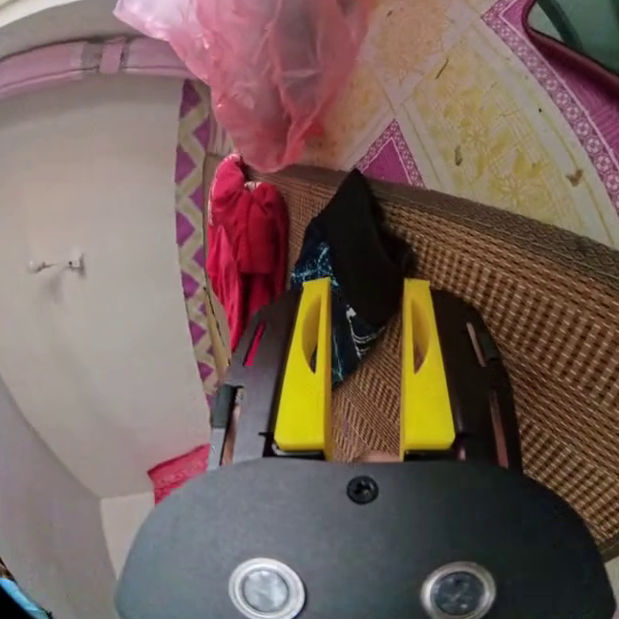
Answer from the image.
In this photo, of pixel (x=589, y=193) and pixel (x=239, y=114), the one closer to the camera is pixel (x=589, y=193).
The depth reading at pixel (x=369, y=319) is 8.9in.
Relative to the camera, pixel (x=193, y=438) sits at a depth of 105.7in.
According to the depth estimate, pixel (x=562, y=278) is 3.7in from the camera.
